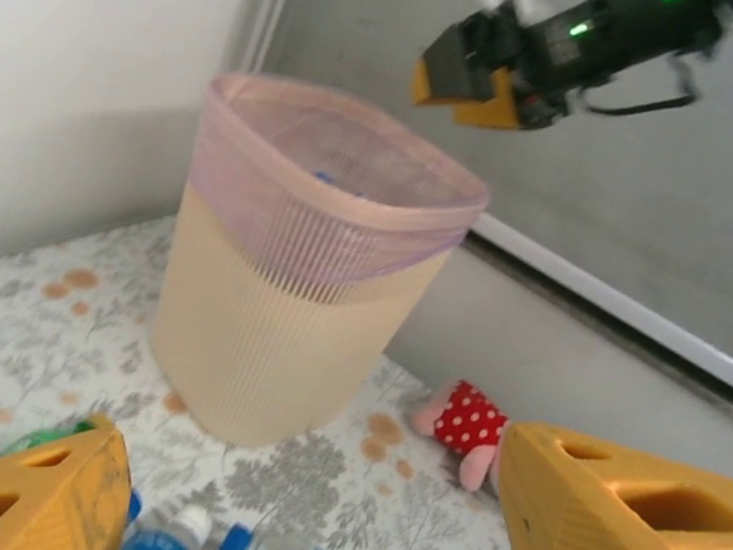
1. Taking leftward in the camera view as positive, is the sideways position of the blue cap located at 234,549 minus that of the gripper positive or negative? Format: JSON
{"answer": "positive"}
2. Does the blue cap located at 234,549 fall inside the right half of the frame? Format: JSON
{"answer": "no"}
